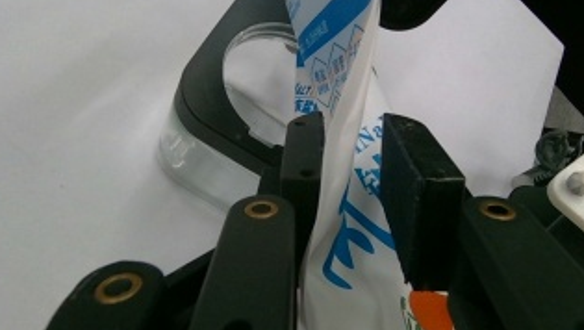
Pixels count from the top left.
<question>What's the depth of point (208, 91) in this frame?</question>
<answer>Somewhere near 14.6 centimetres.</answer>
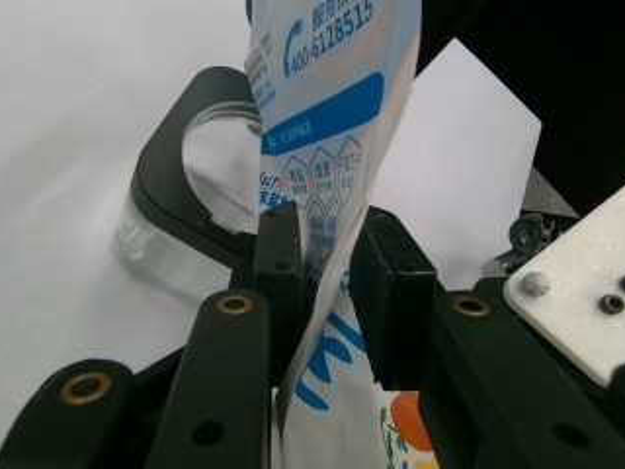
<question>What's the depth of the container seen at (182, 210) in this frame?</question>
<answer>Somewhere near 14.0 centimetres.</answer>
